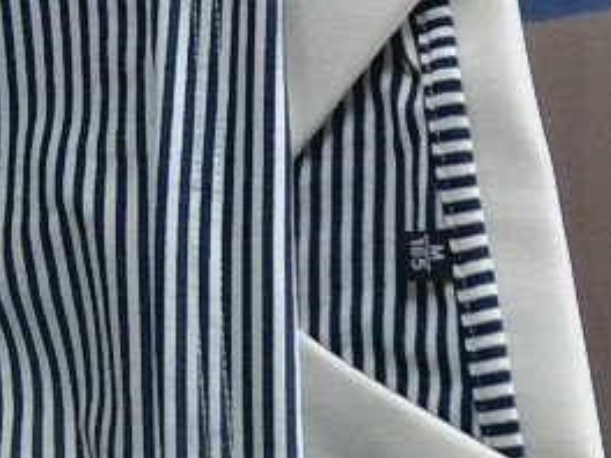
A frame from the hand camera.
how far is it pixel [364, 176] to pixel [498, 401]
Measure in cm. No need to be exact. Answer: 7 cm.
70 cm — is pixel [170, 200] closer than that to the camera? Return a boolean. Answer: True
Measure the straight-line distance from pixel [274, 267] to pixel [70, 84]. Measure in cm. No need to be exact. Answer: 9 cm.
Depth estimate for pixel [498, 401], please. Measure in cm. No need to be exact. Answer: 28 cm.
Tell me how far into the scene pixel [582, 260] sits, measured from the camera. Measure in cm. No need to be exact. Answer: 29 cm.
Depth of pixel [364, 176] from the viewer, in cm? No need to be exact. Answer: 30 cm.
